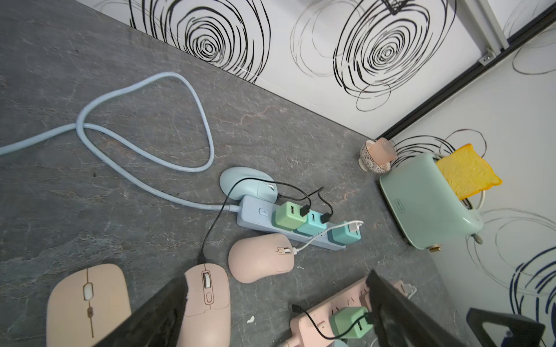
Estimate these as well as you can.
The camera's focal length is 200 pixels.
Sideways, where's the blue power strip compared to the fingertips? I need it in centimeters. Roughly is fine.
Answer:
left: 3
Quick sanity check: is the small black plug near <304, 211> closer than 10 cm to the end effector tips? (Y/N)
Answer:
N
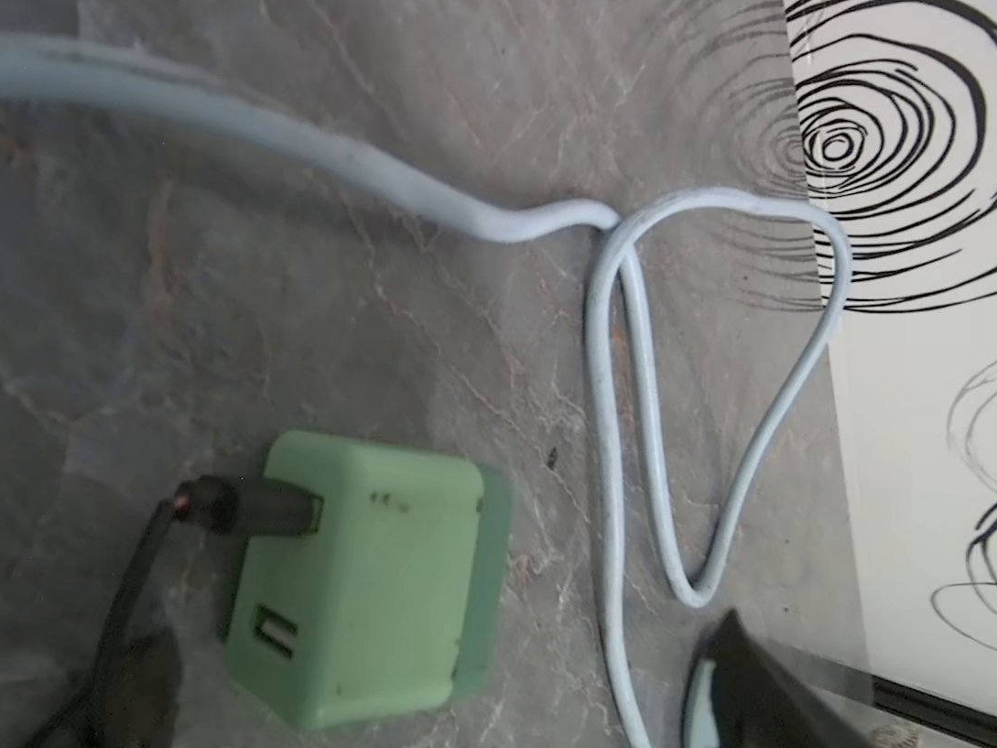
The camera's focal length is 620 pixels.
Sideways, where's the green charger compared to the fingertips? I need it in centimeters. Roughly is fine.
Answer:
left: 1
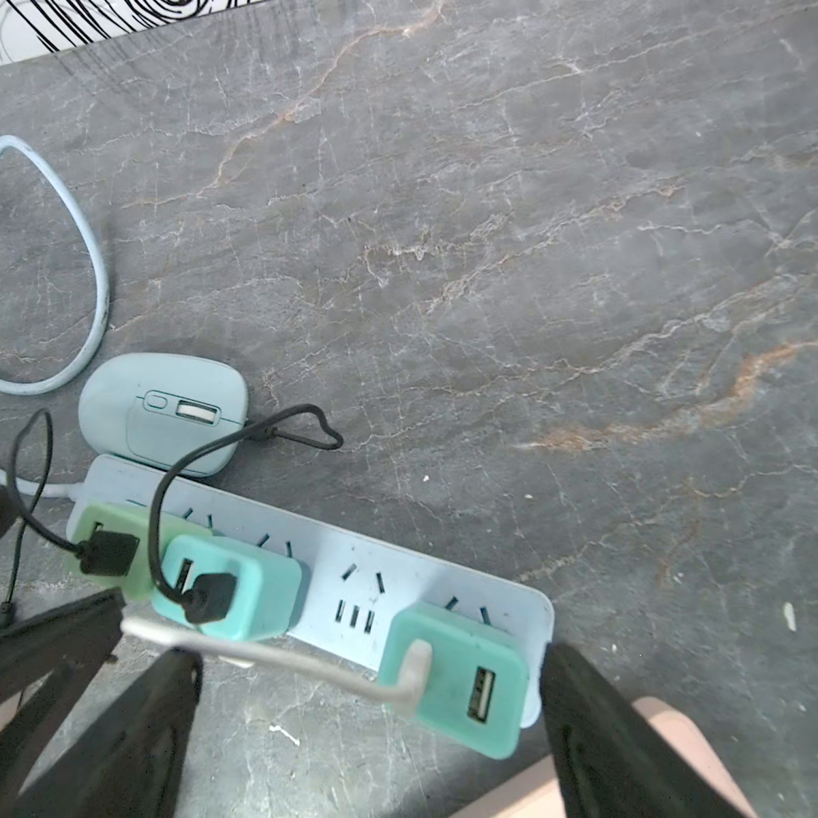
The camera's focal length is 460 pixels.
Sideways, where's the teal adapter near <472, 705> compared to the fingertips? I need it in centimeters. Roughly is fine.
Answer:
right: 3
